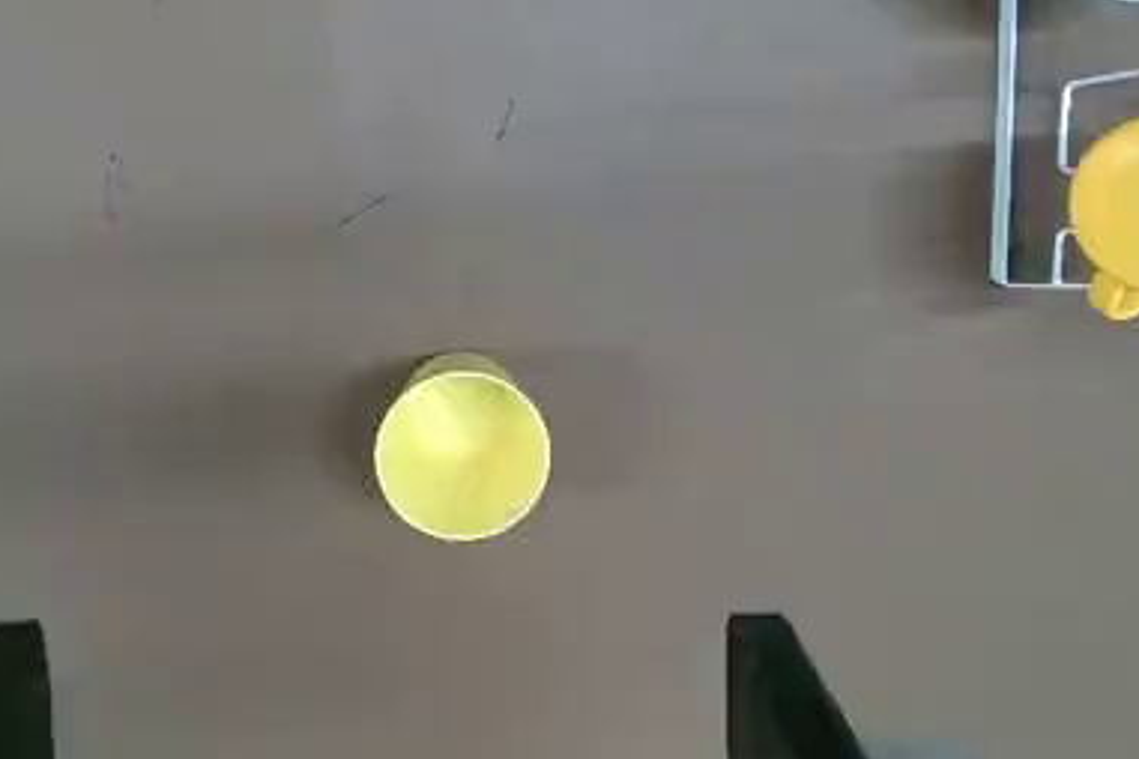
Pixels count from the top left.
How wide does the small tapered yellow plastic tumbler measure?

Around 79mm, I'd say.

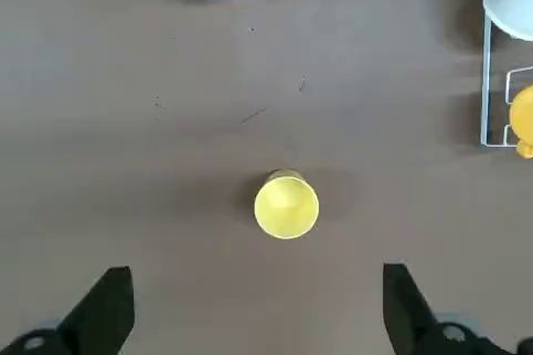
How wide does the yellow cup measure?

Around 77mm, I'd say.

